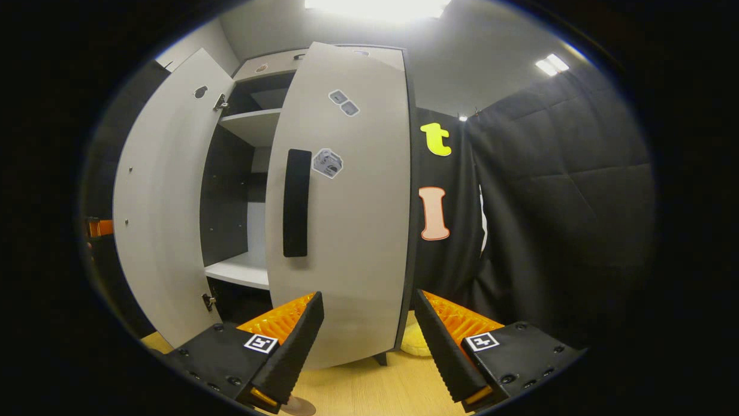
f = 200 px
Operator: Estimate the camera's range to the point at (443, 263). Give it in centimetres. Number only.
Robot: 93.2
Operator: Estimate the camera's range to the point at (266, 159). Give it in centimetres. Number only.
Robot: 61.1
Operator: Estimate the camera's range to the point at (238, 143). Give it in centimetres. Number only.
Robot: 47.4
Operator: Estimate the camera's range to the point at (413, 189). Give it in centimetres. Number only.
Robot: 34.5
Operator: Estimate the camera's range to the point at (281, 152). Give it in centimetres. Number only.
Robot: 25.5
Operator: Estimate the camera's range to the point at (391, 190). Give it in centimetres. Number only.
Robot: 32.4
